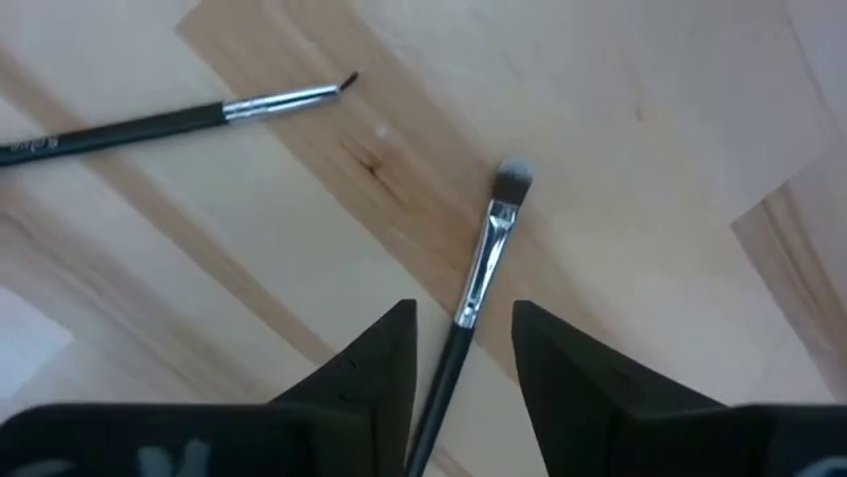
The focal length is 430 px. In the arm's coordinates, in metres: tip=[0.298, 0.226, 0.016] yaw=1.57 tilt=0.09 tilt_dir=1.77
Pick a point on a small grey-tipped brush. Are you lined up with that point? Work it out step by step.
Small grey-tipped brush: at (512, 180)
Going straight down, the gripper lands at: (453, 277)
Gap right in the picture: about 0.016 m
Gap up in the picture: about 0.029 m
Picture right, in the arm's axes = (cos(yaw), sin(yaw)) = (cos(1.57), sin(1.57)) = (0.001, 1.000)
Picture up, in the arm's axes = (-sin(yaw), cos(yaw)) = (-1.000, 0.001)
Move = gap right * picture right + gap up * picture up = 0.016 * (0.001, 1.000) + 0.029 * (-1.000, 0.001) = (-0.029, 0.016) m
Target = tip + move = (0.298, 0.226) + (-0.029, 0.016) = (0.269, 0.242) m
Distance to move = sqrt((-0.029)^2 + 0.016^2) = 0.033 m
Lined up (within 0.02 m)? 0.033 >= 0.02, so no
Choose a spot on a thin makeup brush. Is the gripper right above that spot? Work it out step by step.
Thin makeup brush: at (213, 114)
Going straight down, the gripper lands at: (453, 277)
Gap right in the picture: about -0.062 m
Gap up in the picture: about 0.048 m
Picture right, in the arm's axes = (cos(yaw), sin(yaw)) = (cos(1.57), sin(1.57)) = (0.001, 1.000)
Picture up, in the arm's axes = (-sin(yaw), cos(yaw)) = (-1.000, 0.001)
Move = gap right * picture right + gap up * picture up = -0.062 * (0.001, 1.000) + 0.048 * (-1.000, 0.001) = (-0.048, -0.062) m
Target = tip + move = (0.298, 0.226) + (-0.048, -0.062) = (0.250, 0.164) m
Distance to move = sqrt((-0.048)^2 + (-0.062)^2) = 0.078 m
Lined up (within 0.02 m)? 0.078 >= 0.02, so no
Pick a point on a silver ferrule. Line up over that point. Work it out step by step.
Silver ferrule: at (500, 217)
Going straight down, the gripper lands at: (453, 277)
Gap right in the picture: about 0.013 m
Gap up in the picture: about 0.019 m
Picture right, in the arm's axes = (cos(yaw), sin(yaw)) = (cos(1.57), sin(1.57)) = (0.001, 1.000)
Picture up, in the arm's axes = (-sin(yaw), cos(yaw)) = (-1.000, 0.001)
Move = gap right * picture right + gap up * picture up = 0.013 * (0.001, 1.000) + 0.019 * (-1.000, 0.001) = (-0.019, 0.013) m
Target = tip + move = (0.298, 0.226) + (-0.019, 0.013) = (0.279, 0.239) m
Distance to move = sqrt((-0.019)^2 + 0.013^2) = 0.023 m
Lined up already (within 0.02 m)? 0.023 >= 0.02, so no
